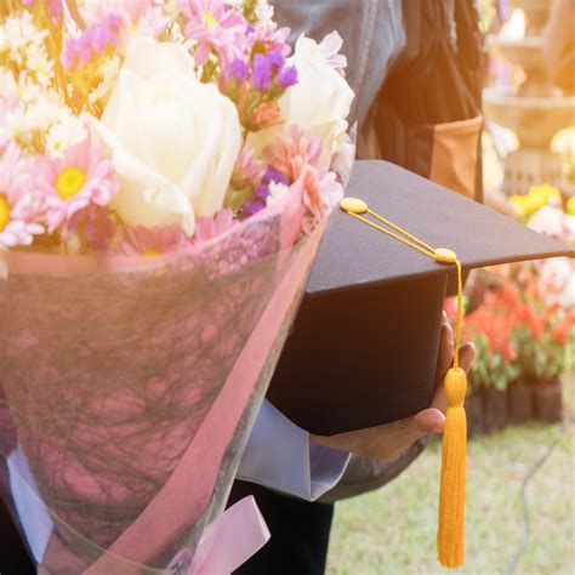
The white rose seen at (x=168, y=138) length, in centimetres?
roughly 9.1 centimeters
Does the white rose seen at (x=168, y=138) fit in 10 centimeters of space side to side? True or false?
true
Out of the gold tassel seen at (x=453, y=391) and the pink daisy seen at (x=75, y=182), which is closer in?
the pink daisy
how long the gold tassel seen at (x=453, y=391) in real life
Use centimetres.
roughly 21.1 centimeters
